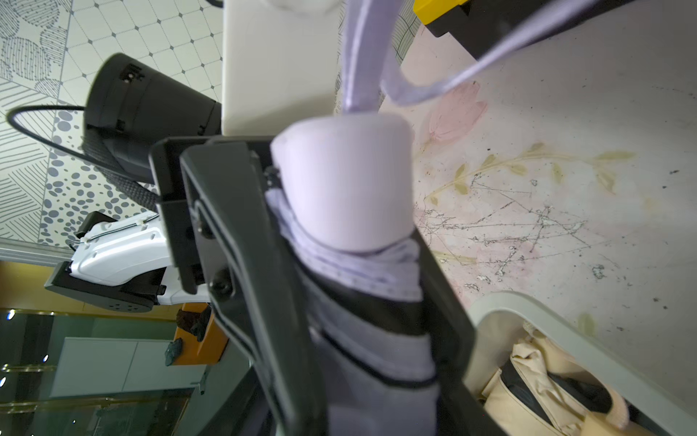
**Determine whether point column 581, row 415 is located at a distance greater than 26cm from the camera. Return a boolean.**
False

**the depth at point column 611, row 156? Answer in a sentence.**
In camera coordinates, point column 611, row 156 has a depth of 25.3cm.

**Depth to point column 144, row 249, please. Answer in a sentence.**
Point column 144, row 249 sits 25.2cm from the camera.

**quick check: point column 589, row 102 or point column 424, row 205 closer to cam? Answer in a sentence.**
Of point column 589, row 102 and point column 424, row 205, the shallower in depth is point column 589, row 102.

